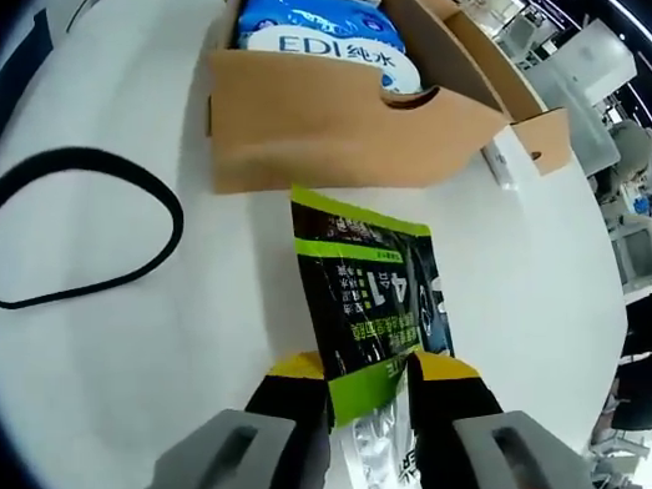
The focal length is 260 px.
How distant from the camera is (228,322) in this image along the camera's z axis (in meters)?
0.125

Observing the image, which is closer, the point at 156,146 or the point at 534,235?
the point at 156,146

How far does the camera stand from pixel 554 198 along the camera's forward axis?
0.984 feet

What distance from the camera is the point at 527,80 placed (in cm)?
58.5

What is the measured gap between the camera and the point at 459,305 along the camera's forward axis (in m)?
0.173

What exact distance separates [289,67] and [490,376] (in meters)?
0.236

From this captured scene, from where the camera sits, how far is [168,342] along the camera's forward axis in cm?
11.1

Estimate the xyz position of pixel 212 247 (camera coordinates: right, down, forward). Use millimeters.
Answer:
(-62, 2, 135)

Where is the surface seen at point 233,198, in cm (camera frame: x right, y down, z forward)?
(-5.5, -2.6, 14.8)

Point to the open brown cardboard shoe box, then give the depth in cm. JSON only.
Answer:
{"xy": [318, 131], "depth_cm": 11.3}

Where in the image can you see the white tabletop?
(131, 343)

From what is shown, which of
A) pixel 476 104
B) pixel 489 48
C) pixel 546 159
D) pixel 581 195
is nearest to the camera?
pixel 476 104

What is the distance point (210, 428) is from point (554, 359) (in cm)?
32.7

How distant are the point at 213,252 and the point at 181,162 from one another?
6.3cm

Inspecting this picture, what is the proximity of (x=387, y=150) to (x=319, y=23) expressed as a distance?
114mm

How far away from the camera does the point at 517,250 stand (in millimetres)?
218

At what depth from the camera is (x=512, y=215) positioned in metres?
0.234

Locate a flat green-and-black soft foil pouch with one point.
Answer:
[368, 306]

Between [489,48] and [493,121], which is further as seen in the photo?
[489,48]

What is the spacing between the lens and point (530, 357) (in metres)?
0.180
